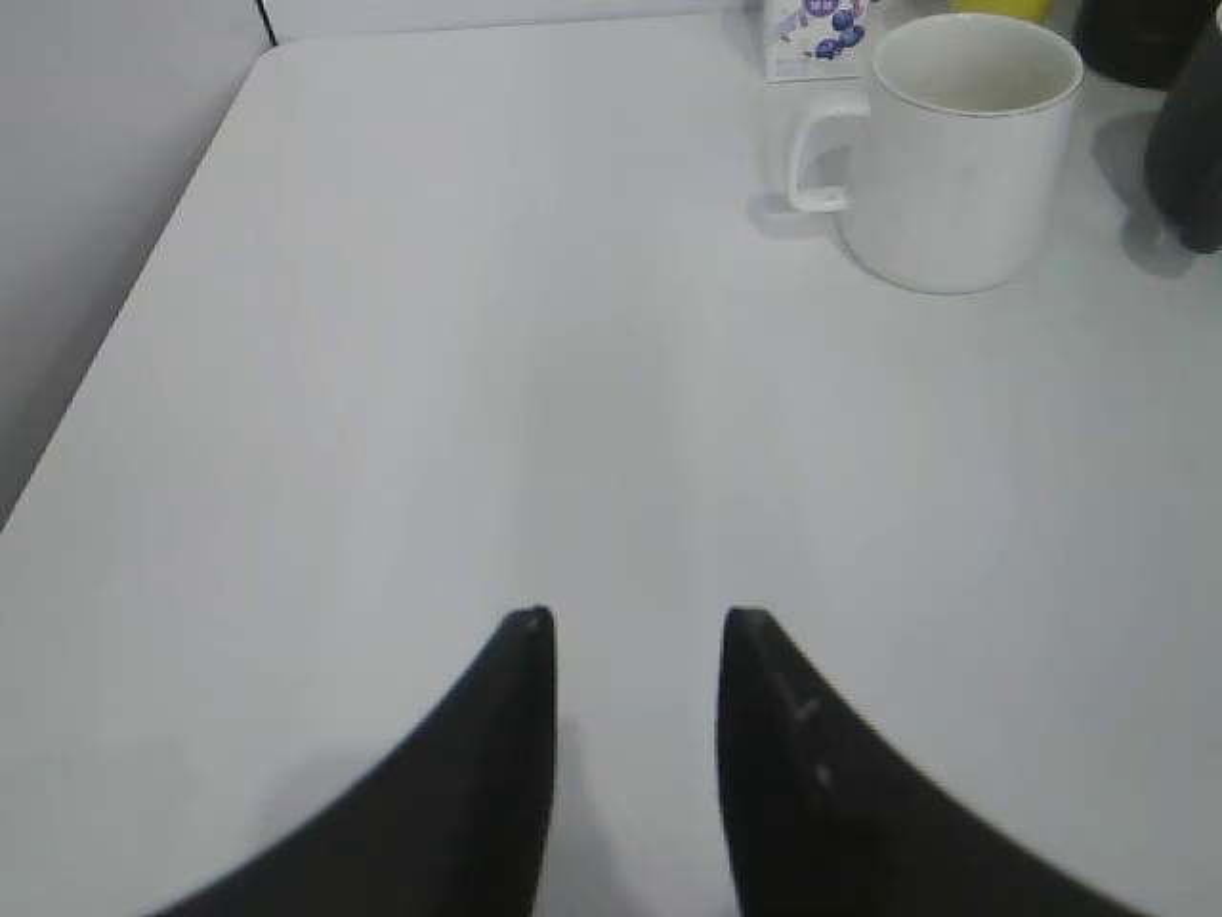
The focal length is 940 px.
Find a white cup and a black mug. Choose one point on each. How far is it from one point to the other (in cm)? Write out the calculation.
White cup: at (965, 211), depth ≈ 39.7 cm
Black mug: at (1186, 142), depth ≈ 40.7 cm
Gap in the image plane ≈ 10.3 cm
Depth gap = 40.7 - 39.7 = 1.0 cm
Straight-line distance = sqrt(gap in the image plane^2 + depth gap^2) = sqrt(10.3^2 + 1.0^2) = 10.3 cm
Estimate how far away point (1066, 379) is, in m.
0.373
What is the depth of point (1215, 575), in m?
0.311
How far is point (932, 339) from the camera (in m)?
0.394
